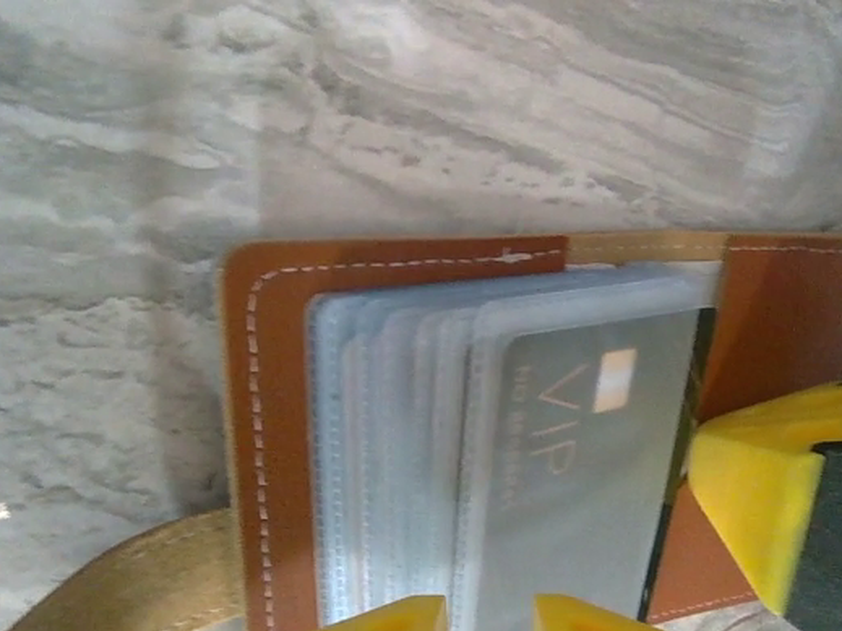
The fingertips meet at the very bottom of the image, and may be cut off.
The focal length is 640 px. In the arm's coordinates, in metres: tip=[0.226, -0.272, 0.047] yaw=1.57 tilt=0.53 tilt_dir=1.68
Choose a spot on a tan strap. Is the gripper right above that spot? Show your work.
Tan strap: at (98, 618)
Spot straight below the gripper: (445, 575)
Gap right in the image ≈ -0.050 m
Gap up in the image ≈ 0.004 m
Image right, in the arm's axes = (cos(yaw), sin(yaw)) = (cos(1.57), sin(1.57)) = (0.001, 1.000)
Image up, in the arm's axes = (-sin(yaw), cos(yaw)) = (-1.000, 0.001)
Move = gap right × image right + gap up × image up = -0.050 × (0.001, 1.000) + 0.004 × (-1.000, 0.001) = (-0.004, -0.050) m
Goal = tip + move = (0.226, -0.272) + (-0.004, -0.050) = (0.222, -0.322) m
Length of the move = √((-0.004)² + (-0.050)²) = 0.050 m
Lined up (within 0.02 m)? 0.050 ≥ 0.02, so no
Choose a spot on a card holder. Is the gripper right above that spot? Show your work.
Card holder: at (278, 420)
Spot straight below the gripper: (445, 575)
Gap right in the image ≈ -0.021 m
Gap up in the image ≈ 0.027 m
Image right, in the arm's axes = (cos(yaw), sin(yaw)) = (cos(1.57), sin(1.57)) = (0.001, 1.000)
Image up, in the arm's axes = (-sin(yaw), cos(yaw)) = (-1.000, 0.001)
Move = gap right × image right + gap up × image up = -0.021 × (0.001, 1.000) + 0.027 × (-1.000, 0.001) = (-0.027, -0.021) m
Goal = tip + move = (0.226, -0.272) + (-0.027, -0.021) = (0.199, -0.293) m
Length of the move = √((-0.027)² + (-0.021)²) = 0.034 m
Lined up (within 0.02 m)? 0.034 ≥ 0.02, so no
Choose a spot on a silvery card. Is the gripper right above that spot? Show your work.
Silvery card: at (578, 471)
Spot straight below the gripper: (445, 575)
Gap right in the image ≈ 0.026 m
Gap up in the image ≈ 0.012 m
Image right, in the arm's axes = (cos(yaw), sin(yaw)) = (cos(1.57), sin(1.57)) = (0.001, 1.000)
Image up, in the arm's axes = (-sin(yaw), cos(yaw)) = (-1.000, 0.001)
Move = gap right × image right + gap up × image up = 0.026 × (0.001, 1.000) + 0.012 × (-1.000, 0.001) = (-0.012, 0.026) m
Goal = tip + move = (0.226, -0.272) + (-0.012, 0.026) = (0.214, -0.246) m
Length of the move = √((-0.012)² + 0.026²) = 0.029 m
Lined up (within 0.02 m)? 0.029 ≥ 0.02, so no
